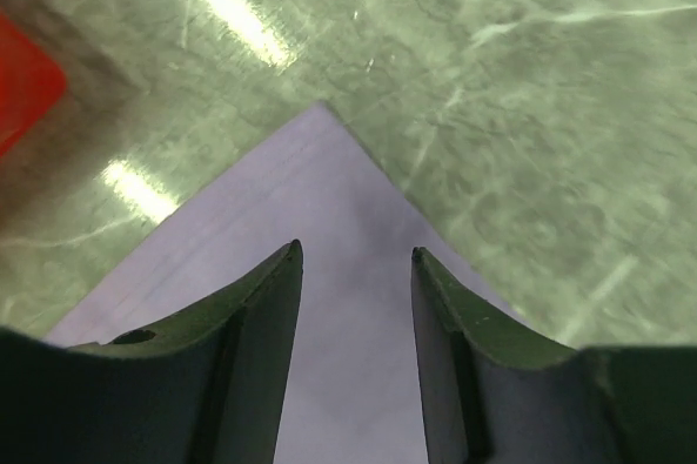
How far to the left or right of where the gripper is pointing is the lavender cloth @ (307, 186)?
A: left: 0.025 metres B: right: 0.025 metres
A
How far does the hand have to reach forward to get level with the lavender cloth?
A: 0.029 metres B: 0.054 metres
B
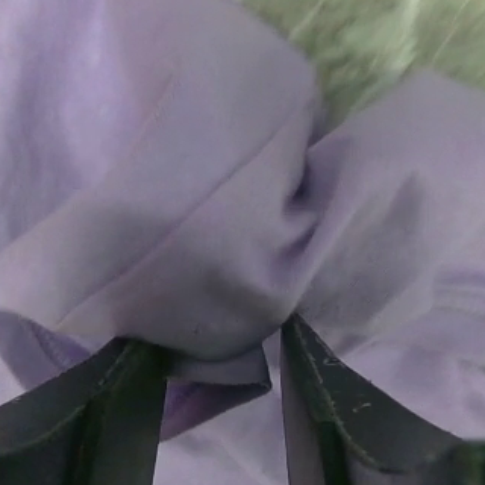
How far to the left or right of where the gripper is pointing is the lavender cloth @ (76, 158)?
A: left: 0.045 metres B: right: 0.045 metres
A
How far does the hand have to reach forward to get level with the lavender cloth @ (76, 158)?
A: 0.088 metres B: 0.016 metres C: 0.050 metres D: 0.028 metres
C
